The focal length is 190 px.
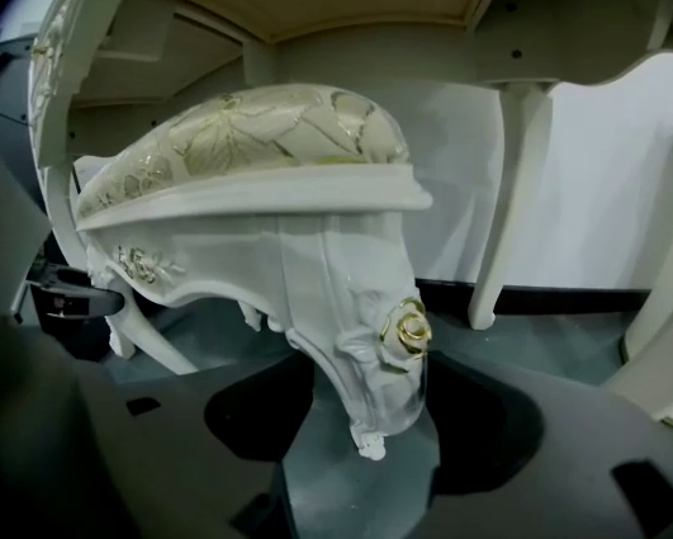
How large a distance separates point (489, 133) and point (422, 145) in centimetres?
14.4

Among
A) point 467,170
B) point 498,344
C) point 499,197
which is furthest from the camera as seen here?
point 498,344

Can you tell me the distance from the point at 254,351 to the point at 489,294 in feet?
1.861

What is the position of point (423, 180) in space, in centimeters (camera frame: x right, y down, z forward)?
(18.2, -18.9, 35.5)

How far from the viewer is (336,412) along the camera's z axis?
0.307m

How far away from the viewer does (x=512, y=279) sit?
38.6 centimetres

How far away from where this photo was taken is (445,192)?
1.151 ft

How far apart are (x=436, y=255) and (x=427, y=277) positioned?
0.220 ft

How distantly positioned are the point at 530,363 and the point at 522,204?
1.263 ft

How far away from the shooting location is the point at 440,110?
0.267 m

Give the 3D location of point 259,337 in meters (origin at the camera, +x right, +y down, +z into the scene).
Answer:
(-0.205, 0.179, 0.483)

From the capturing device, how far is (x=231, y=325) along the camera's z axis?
52.5 centimetres

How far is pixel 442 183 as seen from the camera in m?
0.344

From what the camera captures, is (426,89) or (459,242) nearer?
(426,89)

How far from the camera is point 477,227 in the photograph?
36.3 cm

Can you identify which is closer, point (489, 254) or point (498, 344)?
point (489, 254)

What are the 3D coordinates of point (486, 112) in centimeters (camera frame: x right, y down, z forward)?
(28.0, -30.9, 23.6)

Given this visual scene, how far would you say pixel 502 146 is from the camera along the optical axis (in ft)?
0.838

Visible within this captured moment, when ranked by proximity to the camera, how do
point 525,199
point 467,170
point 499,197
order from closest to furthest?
point 525,199 < point 499,197 < point 467,170

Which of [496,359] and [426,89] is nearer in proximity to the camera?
[426,89]

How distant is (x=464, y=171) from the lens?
31.5cm

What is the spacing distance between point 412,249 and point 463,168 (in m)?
0.221

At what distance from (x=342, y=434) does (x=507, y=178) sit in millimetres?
536
